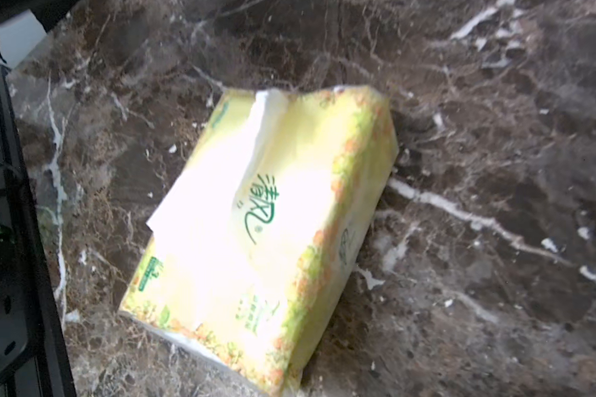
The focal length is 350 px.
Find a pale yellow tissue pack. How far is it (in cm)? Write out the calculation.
Location: (260, 223)
Endpoints: (200, 354), (322, 90)
Size in pixels = sqrt((322 - 200)^2 + (354 - 90)^2) = 291 px
True size: about 11.4 cm
Distance = focal length * true size / size in pixels = 350 * 11.4 / 291 = 13.7 cm
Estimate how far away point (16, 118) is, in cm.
38.8
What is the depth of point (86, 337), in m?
0.23
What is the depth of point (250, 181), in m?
0.14
